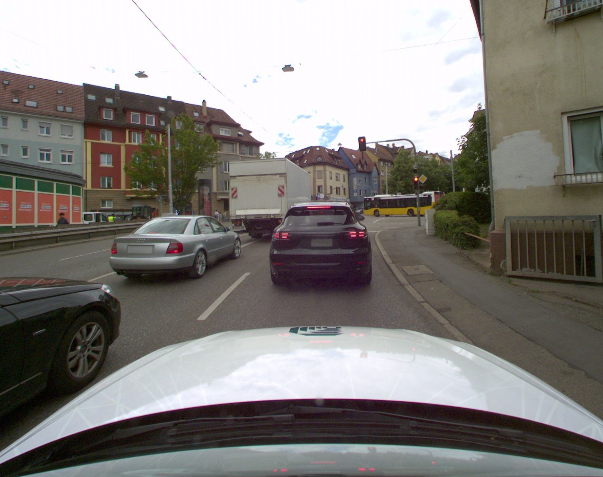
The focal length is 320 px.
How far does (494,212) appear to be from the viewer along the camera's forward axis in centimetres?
621

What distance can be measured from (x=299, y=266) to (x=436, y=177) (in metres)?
69.3

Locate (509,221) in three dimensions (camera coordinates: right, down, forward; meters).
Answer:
(4.07, -0.32, 6.07)

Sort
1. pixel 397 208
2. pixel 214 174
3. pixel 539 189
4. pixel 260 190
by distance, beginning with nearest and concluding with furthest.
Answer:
pixel 539 189 → pixel 260 190 → pixel 397 208 → pixel 214 174

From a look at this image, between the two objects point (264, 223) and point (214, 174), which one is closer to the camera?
point (264, 223)

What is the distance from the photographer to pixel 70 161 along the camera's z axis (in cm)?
4689

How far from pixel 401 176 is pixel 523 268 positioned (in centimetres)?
5966

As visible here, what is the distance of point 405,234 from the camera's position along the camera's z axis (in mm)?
14015

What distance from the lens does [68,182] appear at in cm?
1803

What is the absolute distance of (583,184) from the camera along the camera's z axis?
5.36m

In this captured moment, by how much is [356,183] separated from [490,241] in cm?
5774

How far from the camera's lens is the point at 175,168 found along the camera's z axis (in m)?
30.3

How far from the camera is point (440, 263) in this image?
23.9 feet

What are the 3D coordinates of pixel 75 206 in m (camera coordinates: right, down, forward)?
(-13.13, -1.87, 18.79)

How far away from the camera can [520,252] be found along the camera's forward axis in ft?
19.4

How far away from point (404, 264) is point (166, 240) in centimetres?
526

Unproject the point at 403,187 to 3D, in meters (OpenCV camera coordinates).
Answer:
(20.34, -10.12, 61.77)

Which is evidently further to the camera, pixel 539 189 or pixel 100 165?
pixel 100 165

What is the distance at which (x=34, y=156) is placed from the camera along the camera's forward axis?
39.9 metres

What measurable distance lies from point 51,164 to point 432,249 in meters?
48.8

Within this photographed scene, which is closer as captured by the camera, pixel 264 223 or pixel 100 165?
pixel 264 223

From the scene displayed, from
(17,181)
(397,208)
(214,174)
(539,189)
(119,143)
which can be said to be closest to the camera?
(539,189)

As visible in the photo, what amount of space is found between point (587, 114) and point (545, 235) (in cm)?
226
